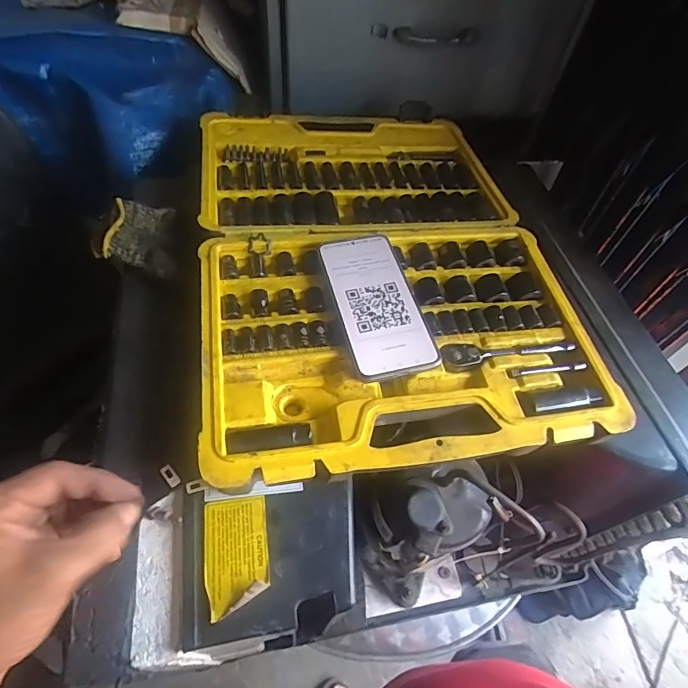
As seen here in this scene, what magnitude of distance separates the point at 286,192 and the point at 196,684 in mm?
1186

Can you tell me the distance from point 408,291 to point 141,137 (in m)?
0.457

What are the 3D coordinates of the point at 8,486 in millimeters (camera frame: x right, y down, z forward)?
(-193, 82, 260)

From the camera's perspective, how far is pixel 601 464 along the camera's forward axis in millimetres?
441

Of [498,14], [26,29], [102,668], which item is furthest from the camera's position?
[498,14]

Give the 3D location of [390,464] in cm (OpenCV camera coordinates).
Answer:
(3.5, 9.2, 34.6)

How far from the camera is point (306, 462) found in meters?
0.337

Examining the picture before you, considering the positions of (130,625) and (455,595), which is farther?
(455,595)

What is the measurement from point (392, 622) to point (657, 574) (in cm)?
130.0

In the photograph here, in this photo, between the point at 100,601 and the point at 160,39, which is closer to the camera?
the point at 100,601

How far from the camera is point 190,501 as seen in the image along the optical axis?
35.2 centimetres

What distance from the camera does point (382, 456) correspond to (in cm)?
34.7

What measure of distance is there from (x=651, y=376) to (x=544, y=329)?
0.137m

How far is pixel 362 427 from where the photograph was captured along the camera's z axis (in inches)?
14.05

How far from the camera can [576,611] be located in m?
1.162

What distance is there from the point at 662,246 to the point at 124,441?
0.695 metres

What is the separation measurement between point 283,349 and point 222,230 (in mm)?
156

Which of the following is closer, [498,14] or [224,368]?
[224,368]

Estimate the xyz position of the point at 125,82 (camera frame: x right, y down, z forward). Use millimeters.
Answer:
(-325, -388, 671)

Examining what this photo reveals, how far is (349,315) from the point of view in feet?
1.334

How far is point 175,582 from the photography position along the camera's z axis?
1.071 feet

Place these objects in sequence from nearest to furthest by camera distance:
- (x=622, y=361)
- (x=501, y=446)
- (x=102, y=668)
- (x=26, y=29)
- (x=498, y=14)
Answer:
(x=102, y=668) → (x=501, y=446) → (x=622, y=361) → (x=26, y=29) → (x=498, y=14)

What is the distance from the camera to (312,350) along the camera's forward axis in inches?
15.71
